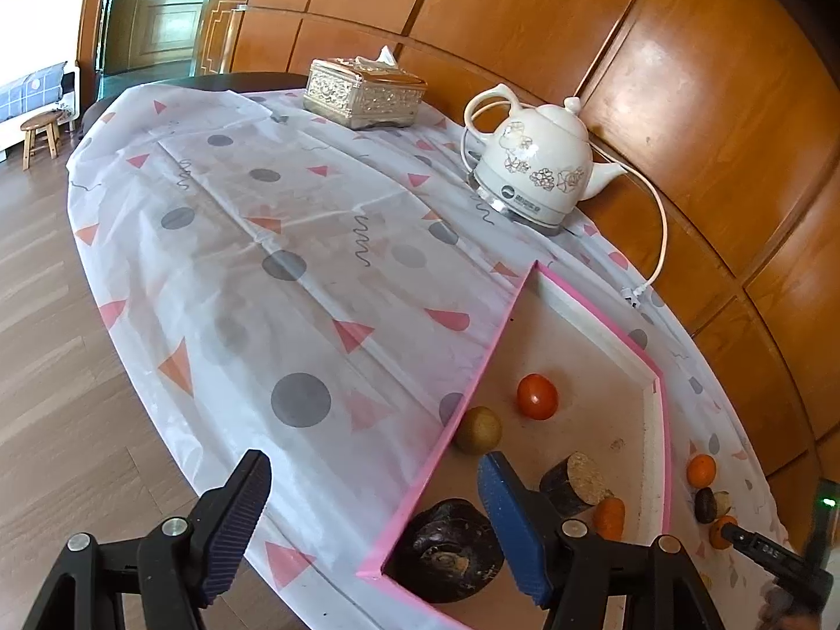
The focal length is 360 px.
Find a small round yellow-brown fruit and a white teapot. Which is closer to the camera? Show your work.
Small round yellow-brown fruit: at (477, 435), depth: about 17.7 cm
White teapot: at (535, 166), depth: about 36.1 cm
Depths: 17.7 < 36.1
Closer: small round yellow-brown fruit
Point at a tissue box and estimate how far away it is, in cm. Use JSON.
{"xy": [361, 92], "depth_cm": 40.6}
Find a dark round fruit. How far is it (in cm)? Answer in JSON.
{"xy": [448, 553], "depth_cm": 12.8}
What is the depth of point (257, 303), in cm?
20.9
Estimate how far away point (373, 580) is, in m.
0.121
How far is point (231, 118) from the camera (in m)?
0.377
